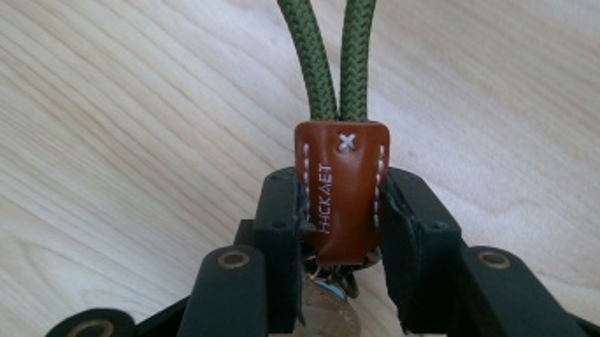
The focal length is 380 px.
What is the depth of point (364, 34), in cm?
9.0
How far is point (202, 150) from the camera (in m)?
0.15
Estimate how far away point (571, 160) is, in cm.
14.6
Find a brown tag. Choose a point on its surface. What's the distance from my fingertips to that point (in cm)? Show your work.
Where the fingertips would meet: pixel (340, 201), depth ≈ 11.2 cm
Brown tag: pixel (339, 148), depth ≈ 8.9 cm
Forward = object depth − fingertip depth = 8.9 − 11.2 = -2.3 cm
Right of the fingertips ≈ -0.2 cm
Down from the fingertips ≈ -1.4 cm
Straight-line distance = √(forward² + right² + down²) = √((-2.3)² + (-0.2)² + (-1.4)²) = 2.7 cm
